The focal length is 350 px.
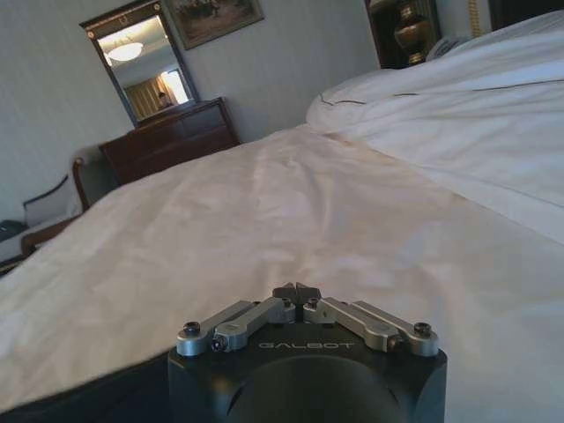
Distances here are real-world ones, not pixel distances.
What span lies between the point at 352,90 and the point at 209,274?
0.73 metres

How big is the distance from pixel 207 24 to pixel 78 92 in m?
1.38

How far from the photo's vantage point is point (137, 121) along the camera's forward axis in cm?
334.5

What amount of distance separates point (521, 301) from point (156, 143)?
10.228 ft

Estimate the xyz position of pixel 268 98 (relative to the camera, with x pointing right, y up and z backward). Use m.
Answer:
(-0.093, 1.149, -3.418)

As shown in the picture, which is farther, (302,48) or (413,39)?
(302,48)

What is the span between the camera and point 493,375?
0.22 m

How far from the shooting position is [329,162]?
0.76 m

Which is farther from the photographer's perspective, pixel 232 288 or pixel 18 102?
pixel 18 102

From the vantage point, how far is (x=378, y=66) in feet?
11.11

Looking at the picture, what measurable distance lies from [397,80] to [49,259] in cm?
97.6

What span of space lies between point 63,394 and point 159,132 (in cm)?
292.6

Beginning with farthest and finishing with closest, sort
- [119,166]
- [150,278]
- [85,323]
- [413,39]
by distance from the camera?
[119,166], [413,39], [150,278], [85,323]

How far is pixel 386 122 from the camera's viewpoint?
0.66 metres

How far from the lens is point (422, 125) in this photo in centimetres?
52.8

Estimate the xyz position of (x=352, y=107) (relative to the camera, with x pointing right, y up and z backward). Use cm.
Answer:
(19.5, 27.7, -89.7)

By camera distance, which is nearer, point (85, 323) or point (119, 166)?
point (85, 323)

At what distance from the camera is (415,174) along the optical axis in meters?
0.58

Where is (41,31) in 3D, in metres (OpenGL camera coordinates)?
(-2.114, 1.643, -3.075)

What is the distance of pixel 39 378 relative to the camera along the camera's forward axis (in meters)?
0.40

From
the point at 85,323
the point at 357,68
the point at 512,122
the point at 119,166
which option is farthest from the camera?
the point at 357,68

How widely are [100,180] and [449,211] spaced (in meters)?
3.26

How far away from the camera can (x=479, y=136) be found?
0.41m
